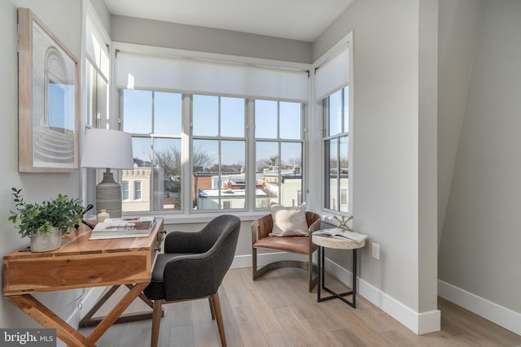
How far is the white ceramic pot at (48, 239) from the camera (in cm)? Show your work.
Edge pixels: (30, 239), (62, 239)
Real size: about 14.9 cm
Size in pixels = 62 - 30 = 32 px
Focal length: about 270 px
Depth = focal length * real size / size in pixels = 270 * 14.9 / 32 = 125.7 cm
